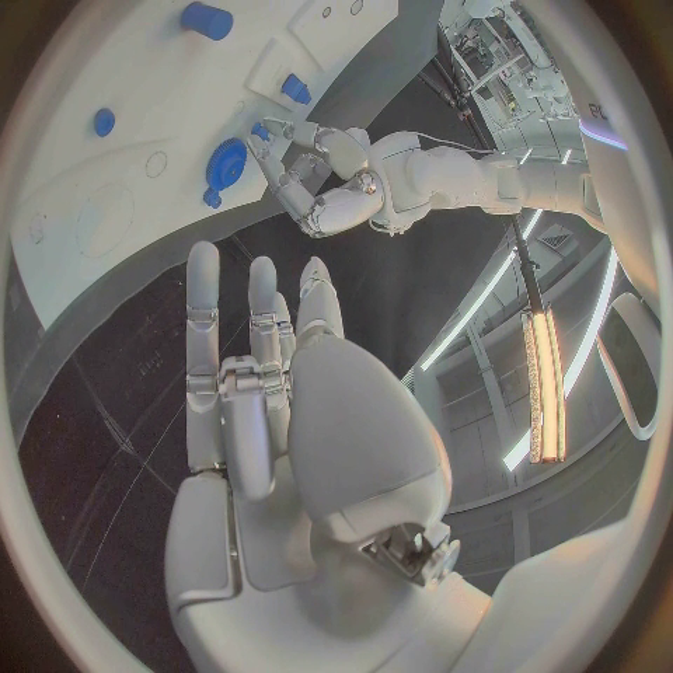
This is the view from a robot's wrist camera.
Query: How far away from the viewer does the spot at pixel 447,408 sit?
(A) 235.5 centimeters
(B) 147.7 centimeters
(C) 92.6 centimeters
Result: (A)
